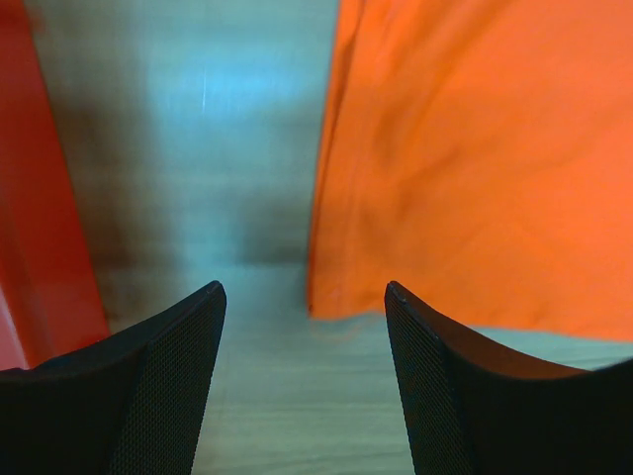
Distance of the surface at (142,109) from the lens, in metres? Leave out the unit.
0.176

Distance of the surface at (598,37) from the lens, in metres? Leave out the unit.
0.164

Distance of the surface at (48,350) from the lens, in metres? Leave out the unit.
0.144

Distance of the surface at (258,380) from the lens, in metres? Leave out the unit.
0.220

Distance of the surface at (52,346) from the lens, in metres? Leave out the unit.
0.149

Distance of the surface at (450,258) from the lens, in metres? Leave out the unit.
0.200

